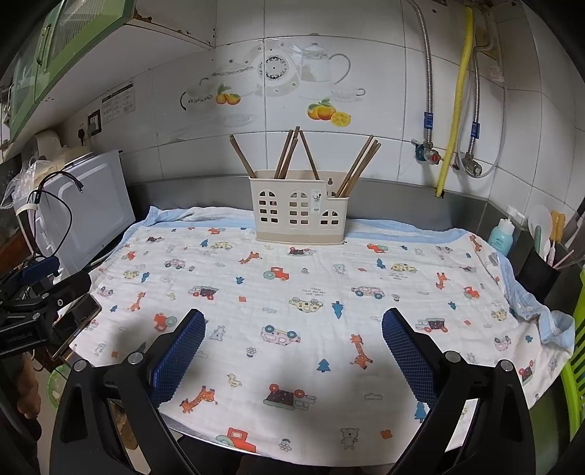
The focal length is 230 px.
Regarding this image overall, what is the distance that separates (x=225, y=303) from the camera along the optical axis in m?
0.339

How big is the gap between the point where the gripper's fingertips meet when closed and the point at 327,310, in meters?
0.210

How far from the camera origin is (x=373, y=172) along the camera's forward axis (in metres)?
0.507

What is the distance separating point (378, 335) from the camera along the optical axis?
0.284 m

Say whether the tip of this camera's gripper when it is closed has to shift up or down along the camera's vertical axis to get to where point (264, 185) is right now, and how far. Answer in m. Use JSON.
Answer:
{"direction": "up", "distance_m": 0.157}

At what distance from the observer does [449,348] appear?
24.6 centimetres

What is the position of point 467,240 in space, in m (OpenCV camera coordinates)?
(0.443, -0.020, 0.440)

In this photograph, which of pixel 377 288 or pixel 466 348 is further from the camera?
pixel 377 288

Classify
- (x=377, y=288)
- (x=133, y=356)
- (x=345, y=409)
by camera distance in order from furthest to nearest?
1. (x=377, y=288)
2. (x=345, y=409)
3. (x=133, y=356)

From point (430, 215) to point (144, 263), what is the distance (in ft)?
2.345

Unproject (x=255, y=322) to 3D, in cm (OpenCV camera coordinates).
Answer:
(-5.2, 10.7, 31.0)

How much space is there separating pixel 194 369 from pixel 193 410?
5.9 cm

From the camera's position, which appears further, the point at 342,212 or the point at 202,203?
the point at 202,203

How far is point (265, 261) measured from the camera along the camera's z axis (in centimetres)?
43.1

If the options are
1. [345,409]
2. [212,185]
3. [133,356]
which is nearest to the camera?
[133,356]

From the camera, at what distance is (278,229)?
0.466 meters

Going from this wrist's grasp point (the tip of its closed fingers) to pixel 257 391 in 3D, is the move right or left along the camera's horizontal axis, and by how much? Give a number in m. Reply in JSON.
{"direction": "left", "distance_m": 0.042}

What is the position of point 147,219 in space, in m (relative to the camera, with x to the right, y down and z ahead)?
(-0.442, -0.091, 0.587)

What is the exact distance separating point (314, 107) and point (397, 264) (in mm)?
388

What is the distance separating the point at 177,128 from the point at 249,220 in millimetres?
331

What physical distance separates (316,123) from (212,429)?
1.906 ft

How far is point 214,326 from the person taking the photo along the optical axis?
0.990 ft

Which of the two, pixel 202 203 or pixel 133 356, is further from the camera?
pixel 202 203

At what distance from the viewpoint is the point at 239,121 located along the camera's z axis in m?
0.474

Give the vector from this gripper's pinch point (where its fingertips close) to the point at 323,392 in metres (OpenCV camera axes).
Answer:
(0.035, 0.130, 0.091)

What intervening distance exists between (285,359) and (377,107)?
20.90 inches

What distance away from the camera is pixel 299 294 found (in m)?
0.356
